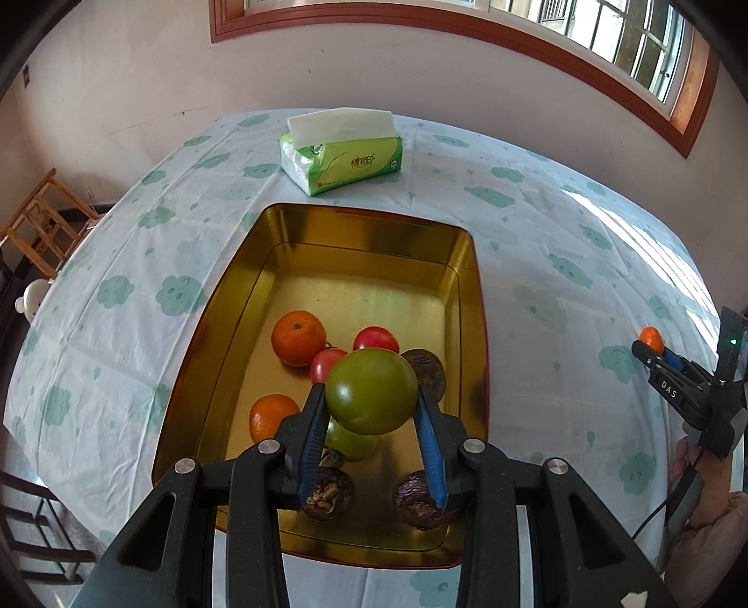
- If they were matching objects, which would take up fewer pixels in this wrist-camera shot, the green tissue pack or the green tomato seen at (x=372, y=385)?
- the green tissue pack
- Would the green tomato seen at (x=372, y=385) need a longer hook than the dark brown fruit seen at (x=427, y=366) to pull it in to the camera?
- no
